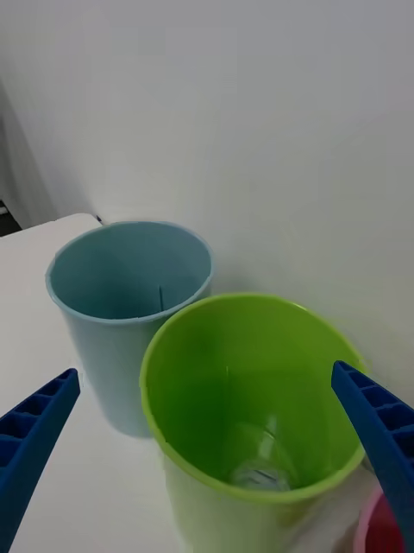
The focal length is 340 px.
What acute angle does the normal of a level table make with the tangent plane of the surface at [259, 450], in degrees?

82 deg

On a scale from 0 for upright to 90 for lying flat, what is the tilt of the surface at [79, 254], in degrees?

3 deg

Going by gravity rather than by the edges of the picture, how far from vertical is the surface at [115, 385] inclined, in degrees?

2 deg

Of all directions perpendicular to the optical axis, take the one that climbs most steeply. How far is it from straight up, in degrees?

39 deg

